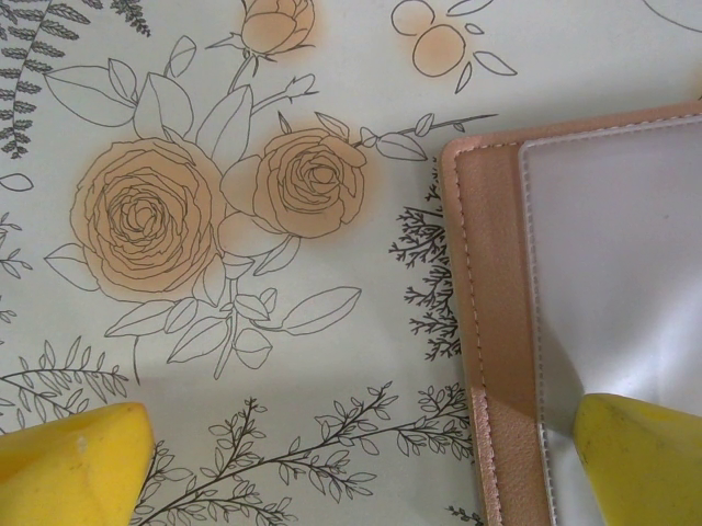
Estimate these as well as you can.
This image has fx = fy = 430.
Kindly provide the distance between pixel column 325, row 137 and pixel column 595, row 331. (Unit: metres) About 0.075 m
Kindly provide the distance between pixel column 456, row 195 and pixel column 507, row 112. (Unit: metres) About 0.025 m
Kindly provide the distance between pixel column 46, row 299 and pixel column 291, row 332. (Unit: metres) About 0.064 m
From where this photo was taken, how far away is pixel column 507, row 112 (metres)? About 0.098 m
Find the distance between pixel column 46, row 299 and the camera. (Unit: metres) About 0.107 m
How far from the camera would you say pixel column 291, row 332 is (metres)? About 0.102 m
Report the depth value at pixel column 595, row 331. (Unit: metres) About 0.092 m
Along the viewing direction, how far away is pixel column 456, row 195 (metres)? About 0.092 m
